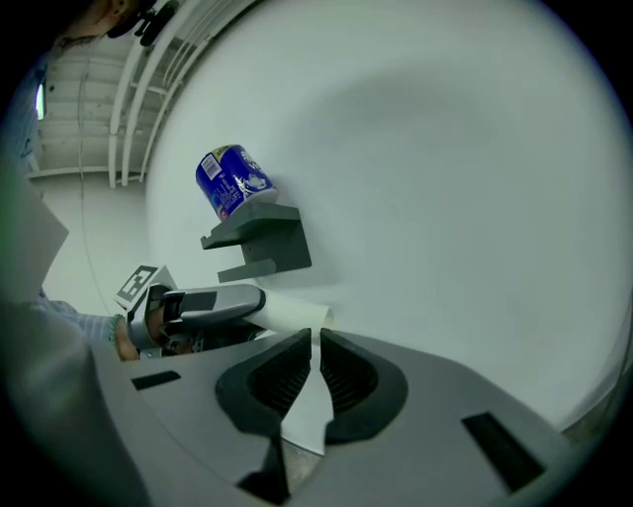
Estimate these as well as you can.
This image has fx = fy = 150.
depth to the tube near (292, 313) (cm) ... 12.0
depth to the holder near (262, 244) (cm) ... 28.2
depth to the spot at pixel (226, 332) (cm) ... 15.6
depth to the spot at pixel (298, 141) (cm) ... 21.6
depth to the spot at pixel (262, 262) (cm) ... 18.6
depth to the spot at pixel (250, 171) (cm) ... 17.9
